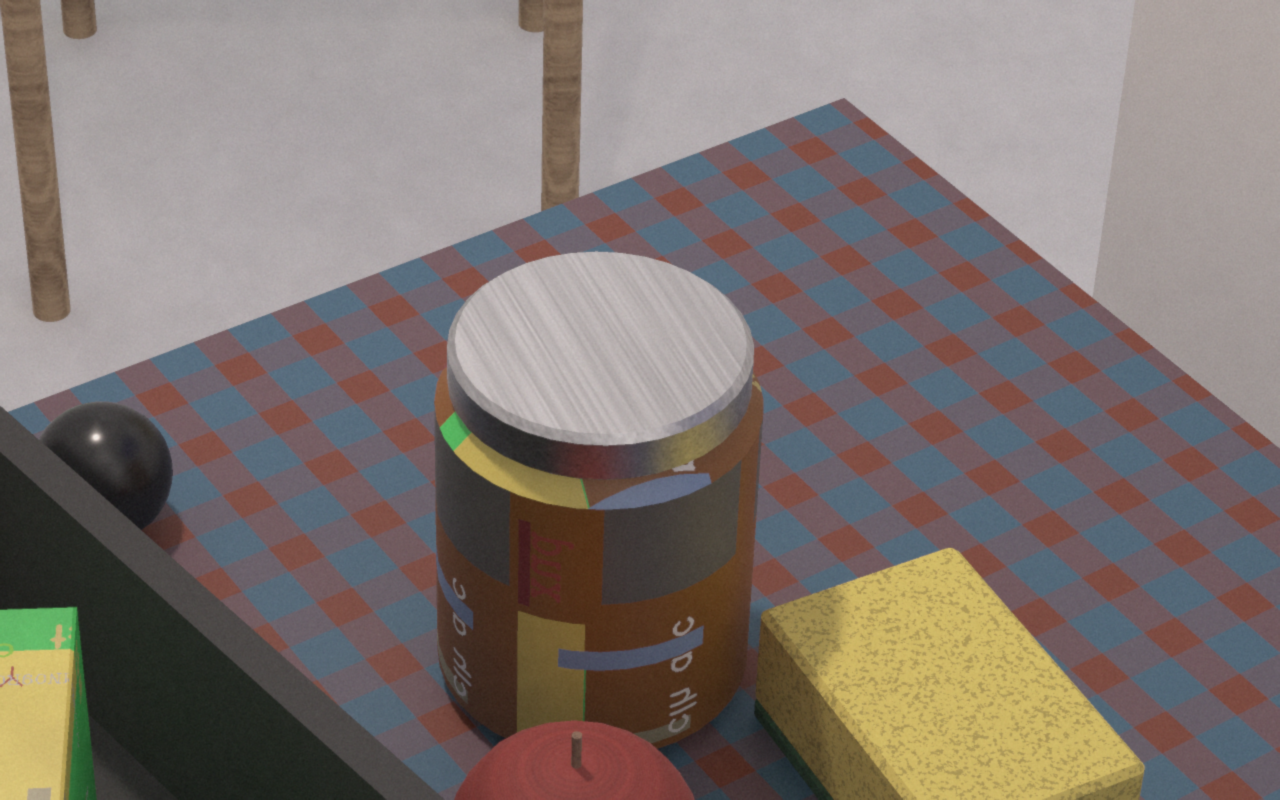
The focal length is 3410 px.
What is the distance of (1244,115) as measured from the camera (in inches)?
47.30

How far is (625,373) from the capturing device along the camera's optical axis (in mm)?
853

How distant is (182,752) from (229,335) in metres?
0.20

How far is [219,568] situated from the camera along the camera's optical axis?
3.150 ft

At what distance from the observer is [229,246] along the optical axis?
2.62 meters

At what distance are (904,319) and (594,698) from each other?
221 millimetres

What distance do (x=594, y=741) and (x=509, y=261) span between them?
27.6cm

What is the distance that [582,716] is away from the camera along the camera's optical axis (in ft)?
2.92

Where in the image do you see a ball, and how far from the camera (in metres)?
(115, 456), 0.942 metres

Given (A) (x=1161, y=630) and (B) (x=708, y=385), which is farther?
(A) (x=1161, y=630)

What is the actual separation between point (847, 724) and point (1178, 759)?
0.10 meters

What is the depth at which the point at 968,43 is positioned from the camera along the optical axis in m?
2.87

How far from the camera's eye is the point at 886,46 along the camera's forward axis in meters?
2.86

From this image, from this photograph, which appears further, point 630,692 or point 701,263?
point 701,263

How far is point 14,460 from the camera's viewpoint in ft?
2.88

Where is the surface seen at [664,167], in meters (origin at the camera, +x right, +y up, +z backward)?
(0.008, 0.076, -1.116)

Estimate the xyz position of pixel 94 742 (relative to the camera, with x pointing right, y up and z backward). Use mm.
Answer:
(-144, -91, -902)

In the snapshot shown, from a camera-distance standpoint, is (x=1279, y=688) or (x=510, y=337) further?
(x=1279, y=688)
